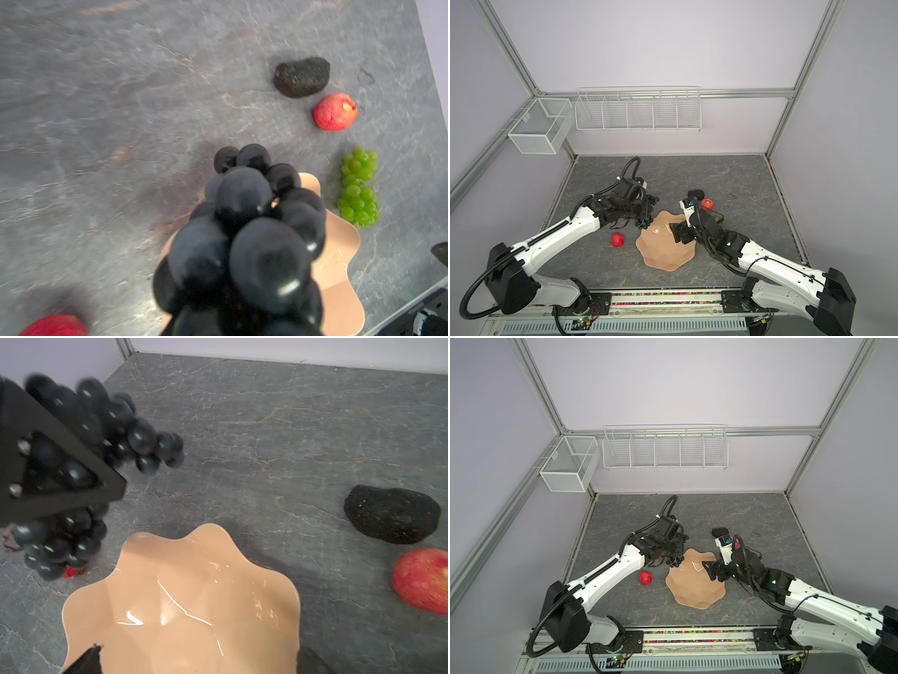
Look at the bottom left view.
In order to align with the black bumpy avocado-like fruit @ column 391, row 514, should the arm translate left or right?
right
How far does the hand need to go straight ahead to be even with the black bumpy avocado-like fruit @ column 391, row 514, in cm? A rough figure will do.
about 15 cm
